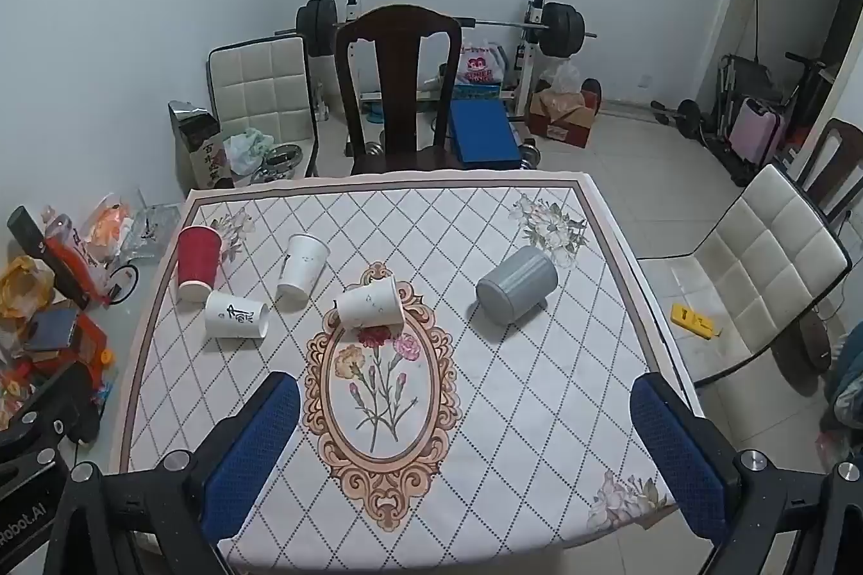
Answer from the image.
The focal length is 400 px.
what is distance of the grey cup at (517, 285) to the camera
approximately 54.5 cm
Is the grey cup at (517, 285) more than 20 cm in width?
no
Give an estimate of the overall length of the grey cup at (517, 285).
approximately 12.3 cm
